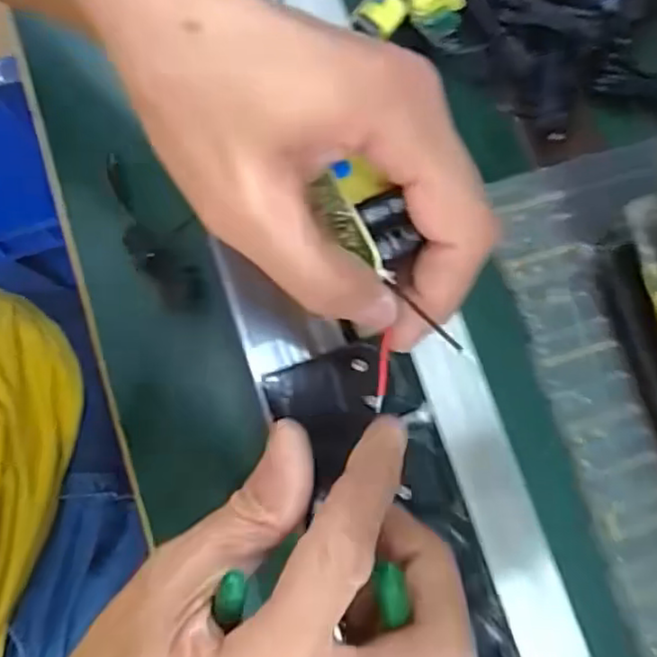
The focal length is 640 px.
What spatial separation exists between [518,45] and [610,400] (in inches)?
8.85

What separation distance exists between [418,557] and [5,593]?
348mm

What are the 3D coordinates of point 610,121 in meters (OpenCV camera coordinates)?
(0.182, -0.137, 0.422)

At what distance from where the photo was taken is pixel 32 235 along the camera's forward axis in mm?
724

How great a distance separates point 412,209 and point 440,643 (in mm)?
127

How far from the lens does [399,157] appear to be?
0.180 meters

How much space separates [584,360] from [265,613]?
0.270 metres

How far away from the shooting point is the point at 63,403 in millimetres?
485

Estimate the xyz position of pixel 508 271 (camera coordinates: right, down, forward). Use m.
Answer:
(0.107, -0.037, 0.395)

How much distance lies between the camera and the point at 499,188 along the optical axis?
15.83 inches

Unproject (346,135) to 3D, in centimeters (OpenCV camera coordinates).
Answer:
(0.4, -5.5, 17.6)

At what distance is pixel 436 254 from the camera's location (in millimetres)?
194

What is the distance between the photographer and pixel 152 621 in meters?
0.197

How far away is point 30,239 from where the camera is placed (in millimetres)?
732

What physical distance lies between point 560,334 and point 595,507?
0.098 metres

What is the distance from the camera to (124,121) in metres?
0.406

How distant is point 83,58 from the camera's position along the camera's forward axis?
15.52 inches

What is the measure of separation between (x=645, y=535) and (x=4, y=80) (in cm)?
49.1
